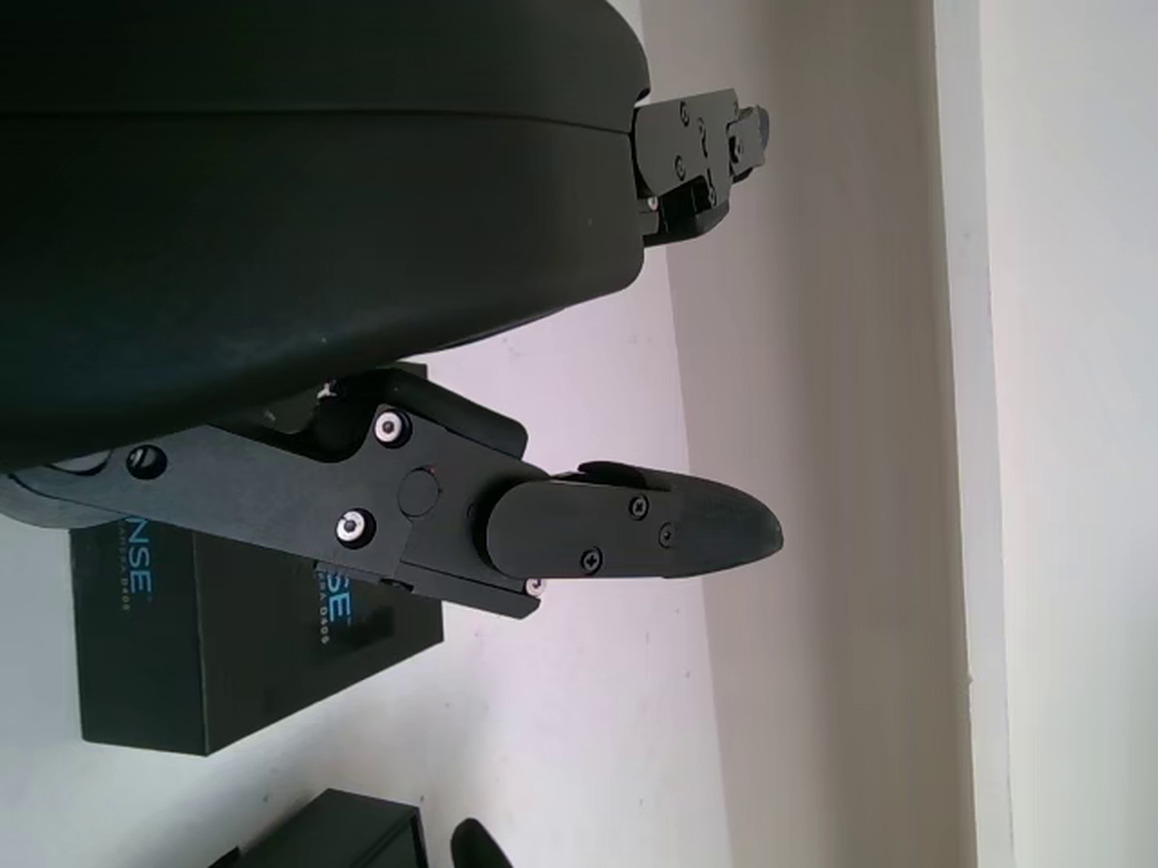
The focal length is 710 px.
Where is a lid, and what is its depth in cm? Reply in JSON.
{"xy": [234, 644], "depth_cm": 14.0}
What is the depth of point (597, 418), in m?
0.36
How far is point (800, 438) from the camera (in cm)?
46.4
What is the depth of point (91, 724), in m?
0.14
